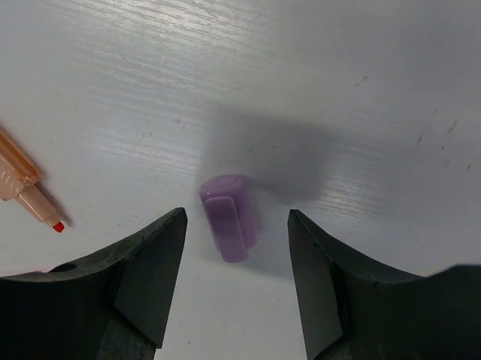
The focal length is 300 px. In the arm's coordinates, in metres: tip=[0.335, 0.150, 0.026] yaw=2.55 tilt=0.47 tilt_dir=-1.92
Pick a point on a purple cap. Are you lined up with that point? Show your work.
Purple cap: at (224, 198)
Spot straight below the gripper: (235, 215)
Gap right in the image: about -0.004 m
Gap up in the image: about 0.012 m
Image right, in the arm's axes = (cos(yaw), sin(yaw)) = (cos(2.55), sin(2.55)) = (-0.830, 0.558)
Image up, in the arm's axes = (-sin(yaw), cos(yaw)) = (-0.558, -0.830)
Move = gap right * image right + gap up * image up = -0.004 * (-0.830, 0.558) + 0.012 * (-0.558, -0.830) = (-0.003, -0.012) m
New position = tip + move = (0.335, 0.150) + (-0.003, -0.012) = (0.332, 0.138) m
Length of the move = sqrt((-0.003)^2 + (-0.012)^2) = 0.012 m
Lined up (within 0.02 m)? 0.012 < 0.02, so yes
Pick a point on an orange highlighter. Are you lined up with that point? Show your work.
Orange highlighter: at (20, 174)
Spot straight below the gripper: (235, 215)
Gap right in the image: about -0.117 m
Gap up in the image: about 0.016 m
Image right, in the arm's axes = (cos(yaw), sin(yaw)) = (cos(2.55), sin(2.55)) = (-0.830, 0.558)
Image up, in the arm's axes = (-sin(yaw), cos(yaw)) = (-0.558, -0.830)
Move = gap right * image right + gap up * image up = -0.117 * (-0.830, 0.558) + 0.016 * (-0.558, -0.830) = (0.088, -0.079) m
New position = tip + move = (0.335, 0.150) + (0.088, -0.079) = (0.423, 0.071) m
Length of the move = sqrt(0.088^2 + (-0.079)^2) = 0.118 m
Lined up (within 0.02 m)? 0.118 >= 0.02, so no
